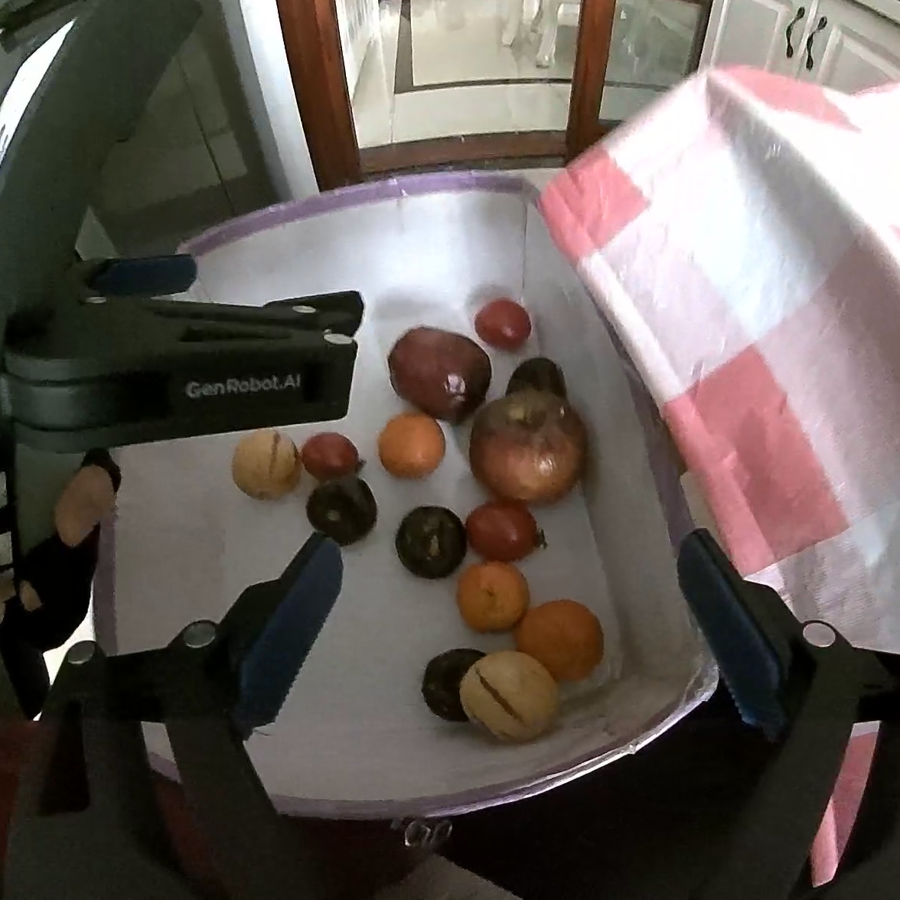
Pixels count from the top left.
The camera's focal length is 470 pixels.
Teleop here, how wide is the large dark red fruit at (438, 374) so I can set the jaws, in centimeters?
6.7 cm or so.

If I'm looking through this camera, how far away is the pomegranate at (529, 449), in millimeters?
Depth: 240 mm.

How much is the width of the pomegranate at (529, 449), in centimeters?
I'd say 6.5 cm.

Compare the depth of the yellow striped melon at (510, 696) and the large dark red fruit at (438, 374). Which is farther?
The large dark red fruit is further away.

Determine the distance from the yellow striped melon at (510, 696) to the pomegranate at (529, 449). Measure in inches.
Around 4.8 in.

